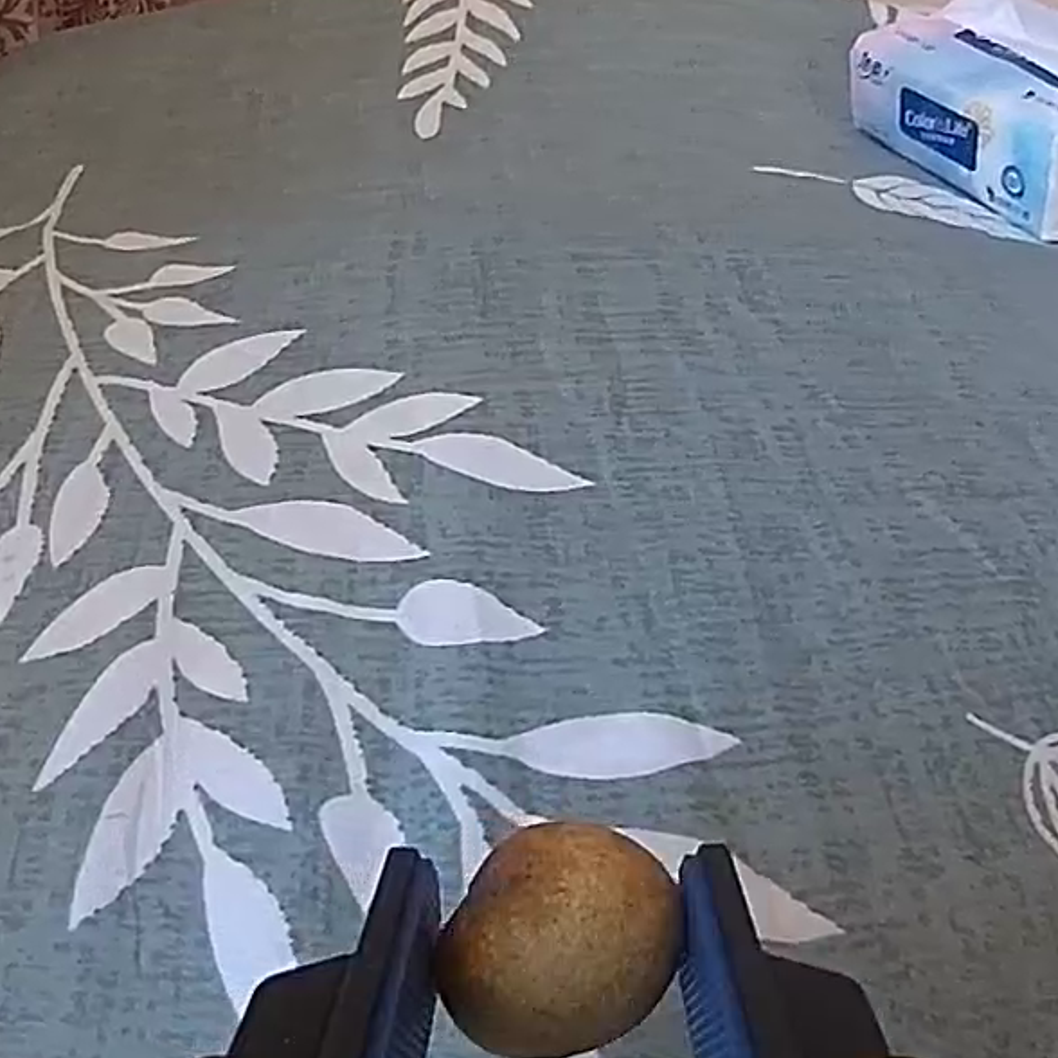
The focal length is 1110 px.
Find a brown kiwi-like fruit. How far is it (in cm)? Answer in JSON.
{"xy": [553, 956], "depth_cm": 10.9}
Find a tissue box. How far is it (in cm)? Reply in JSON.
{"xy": [974, 112], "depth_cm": 36.1}
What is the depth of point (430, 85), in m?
0.441
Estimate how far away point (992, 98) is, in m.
0.357
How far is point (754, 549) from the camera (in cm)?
23.8
